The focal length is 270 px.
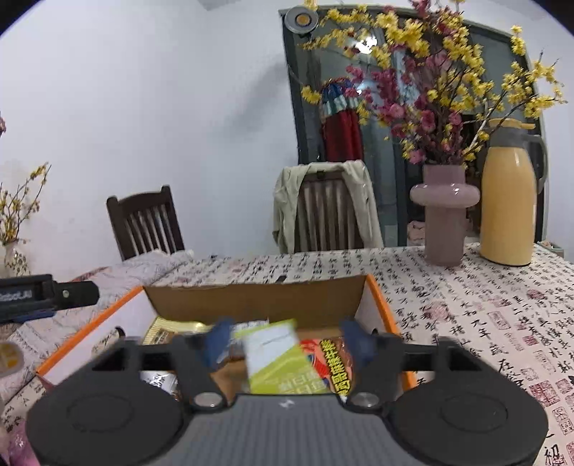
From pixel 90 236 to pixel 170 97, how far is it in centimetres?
93.2

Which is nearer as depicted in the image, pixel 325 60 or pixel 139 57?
pixel 139 57

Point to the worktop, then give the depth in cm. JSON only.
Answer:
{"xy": [466, 305], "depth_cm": 33.1}

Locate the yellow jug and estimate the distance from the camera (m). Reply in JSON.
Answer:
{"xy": [509, 201], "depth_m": 0.395}

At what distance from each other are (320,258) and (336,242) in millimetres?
784

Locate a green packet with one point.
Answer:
(276, 362)

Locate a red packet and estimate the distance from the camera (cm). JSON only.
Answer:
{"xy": [330, 362], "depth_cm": 22.7}

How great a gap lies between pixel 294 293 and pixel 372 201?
1.094m

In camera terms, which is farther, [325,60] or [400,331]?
[325,60]

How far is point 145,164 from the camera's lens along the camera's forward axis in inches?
40.81

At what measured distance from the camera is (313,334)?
12.90 inches

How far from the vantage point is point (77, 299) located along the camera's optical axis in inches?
4.81

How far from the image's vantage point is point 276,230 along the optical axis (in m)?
1.450

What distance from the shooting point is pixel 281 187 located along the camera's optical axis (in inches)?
52.96

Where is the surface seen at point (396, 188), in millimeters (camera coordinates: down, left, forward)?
(-543, -837, 1894)

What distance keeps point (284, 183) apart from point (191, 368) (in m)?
1.333

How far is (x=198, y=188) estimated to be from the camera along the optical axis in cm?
152.5

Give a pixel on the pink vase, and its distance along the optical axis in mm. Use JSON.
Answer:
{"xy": [445, 215], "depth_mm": 451}

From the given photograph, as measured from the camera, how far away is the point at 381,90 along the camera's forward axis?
422 millimetres

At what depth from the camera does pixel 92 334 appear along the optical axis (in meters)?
0.242

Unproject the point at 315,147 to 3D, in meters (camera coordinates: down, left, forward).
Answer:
(-0.822, -0.203, 1.862)

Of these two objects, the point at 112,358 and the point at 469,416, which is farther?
the point at 112,358
